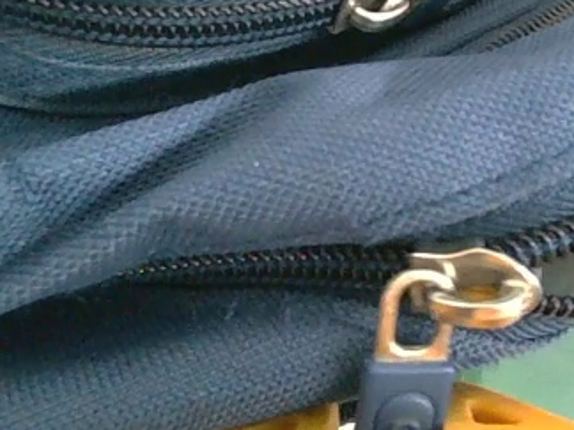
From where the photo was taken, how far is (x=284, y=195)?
7.2 centimetres

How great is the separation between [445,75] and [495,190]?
15mm

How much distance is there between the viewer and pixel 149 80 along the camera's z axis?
0.291 feet

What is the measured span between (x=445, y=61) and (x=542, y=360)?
13.7cm

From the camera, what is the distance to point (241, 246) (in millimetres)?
77

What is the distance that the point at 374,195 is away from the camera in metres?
0.070

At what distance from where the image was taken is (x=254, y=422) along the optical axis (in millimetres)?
82

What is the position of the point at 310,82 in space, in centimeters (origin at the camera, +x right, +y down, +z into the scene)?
(0.3, -1.5, 7.9)

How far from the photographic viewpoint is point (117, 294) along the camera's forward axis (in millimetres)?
89

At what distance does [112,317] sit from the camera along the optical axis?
0.088 metres

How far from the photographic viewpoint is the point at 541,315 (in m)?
0.080

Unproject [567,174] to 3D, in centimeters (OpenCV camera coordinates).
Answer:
(3.1, -0.4, 7.3)

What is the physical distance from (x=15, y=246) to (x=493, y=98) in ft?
0.171

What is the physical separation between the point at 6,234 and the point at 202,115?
0.023 metres

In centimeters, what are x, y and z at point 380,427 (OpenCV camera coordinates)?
(1.0, 2.2, 7.5)

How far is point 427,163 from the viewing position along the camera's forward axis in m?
0.070
